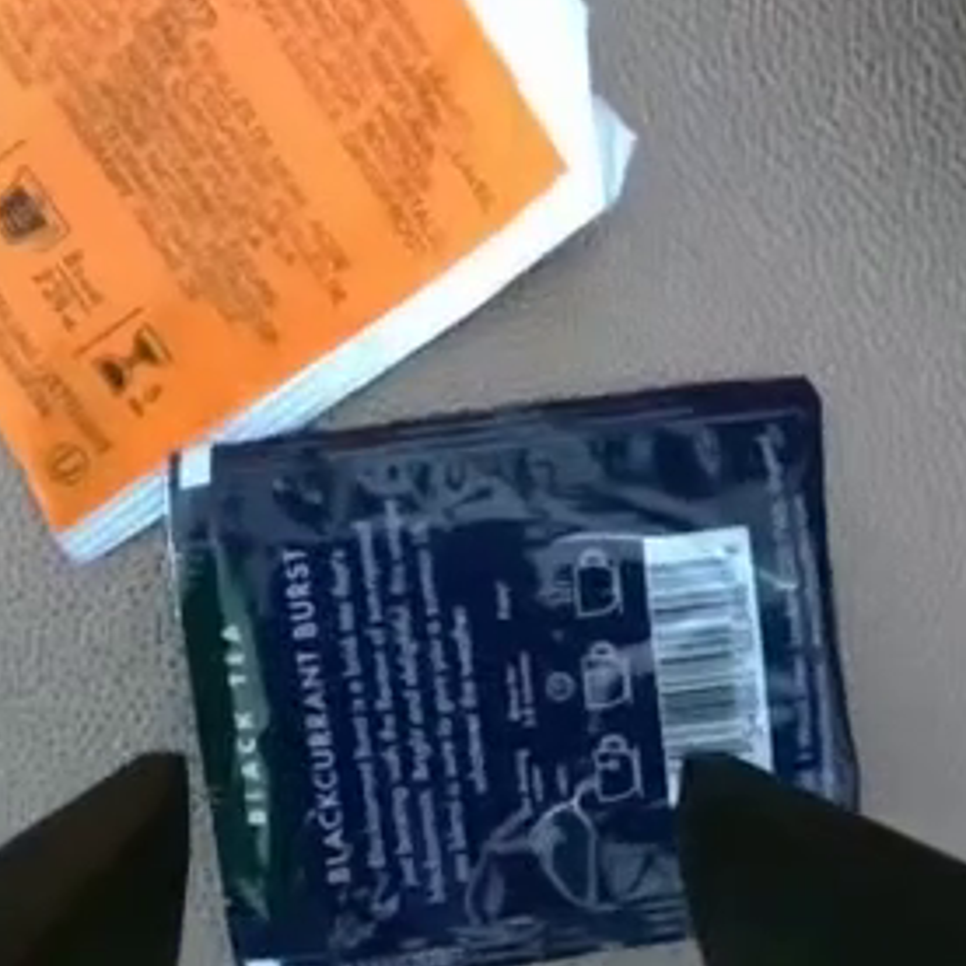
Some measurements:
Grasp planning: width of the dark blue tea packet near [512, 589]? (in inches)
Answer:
2.7 inches
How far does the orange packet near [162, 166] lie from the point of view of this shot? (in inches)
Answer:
4.9 inches
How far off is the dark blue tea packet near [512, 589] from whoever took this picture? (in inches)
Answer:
4.7 inches
